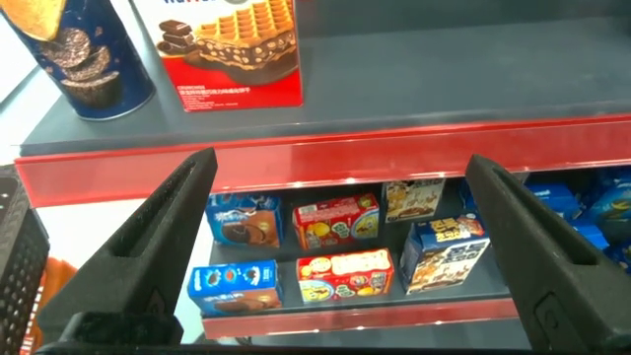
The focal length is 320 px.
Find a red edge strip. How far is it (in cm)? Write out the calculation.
Location: (537, 144)
Edges: (323, 135), (326, 184)
Size in the image = sqrt((326 - 323)^2 + (184 - 135)^2) = 49 px
Actual size: about 3.9 cm
Depth = focal length * actual size / size in the image = 320 * 3.9 / 49 = 25.5 cm
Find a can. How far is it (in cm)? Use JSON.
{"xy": [71, 31], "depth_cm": 20.1}
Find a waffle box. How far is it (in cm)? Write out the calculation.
Location: (224, 40)
Edges: (159, 56), (297, 49)
Size in the image = sqrt((297 - 159)^2 + (56 - 49)^2) = 138 px
Actual size: about 9.4 cm
Depth = focal length * actual size / size in the image = 320 * 9.4 / 138 = 21.8 cm
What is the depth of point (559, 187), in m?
0.55
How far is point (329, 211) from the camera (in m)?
0.59
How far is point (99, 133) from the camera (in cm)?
23.9
